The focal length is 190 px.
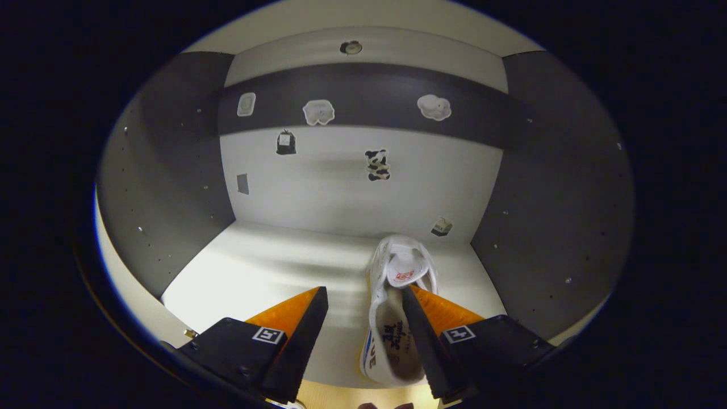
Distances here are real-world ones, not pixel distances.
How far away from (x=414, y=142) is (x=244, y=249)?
0.33 meters

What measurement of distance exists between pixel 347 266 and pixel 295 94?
30.3cm

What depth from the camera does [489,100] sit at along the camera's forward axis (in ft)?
0.60

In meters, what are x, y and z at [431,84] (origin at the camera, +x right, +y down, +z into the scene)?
(0.095, -0.201, 0.190)

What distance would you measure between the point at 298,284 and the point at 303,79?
13.03 inches

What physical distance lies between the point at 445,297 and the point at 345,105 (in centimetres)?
32.6

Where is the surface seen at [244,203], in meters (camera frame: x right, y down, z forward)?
(-0.241, -0.014, 0.309)

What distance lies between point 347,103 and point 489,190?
0.906 feet

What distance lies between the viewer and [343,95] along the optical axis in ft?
0.69

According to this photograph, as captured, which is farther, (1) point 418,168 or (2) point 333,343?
(1) point 418,168

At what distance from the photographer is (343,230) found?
1.054 ft

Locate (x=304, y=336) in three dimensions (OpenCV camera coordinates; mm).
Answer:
(-35, 85, 78)

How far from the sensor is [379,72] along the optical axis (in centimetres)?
18.8

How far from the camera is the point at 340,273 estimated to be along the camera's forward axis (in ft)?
0.77

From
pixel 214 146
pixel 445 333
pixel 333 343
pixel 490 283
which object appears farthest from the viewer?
pixel 214 146

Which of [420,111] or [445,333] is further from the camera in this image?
[420,111]

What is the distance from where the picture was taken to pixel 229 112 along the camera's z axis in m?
0.22

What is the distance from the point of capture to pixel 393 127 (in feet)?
0.75

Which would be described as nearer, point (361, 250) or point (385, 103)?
point (385, 103)

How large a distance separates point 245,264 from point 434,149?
343 millimetres

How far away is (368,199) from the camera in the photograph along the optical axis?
288 mm

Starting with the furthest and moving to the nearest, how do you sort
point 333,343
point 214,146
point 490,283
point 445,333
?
point 214,146
point 490,283
point 333,343
point 445,333

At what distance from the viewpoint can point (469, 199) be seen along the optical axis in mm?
272
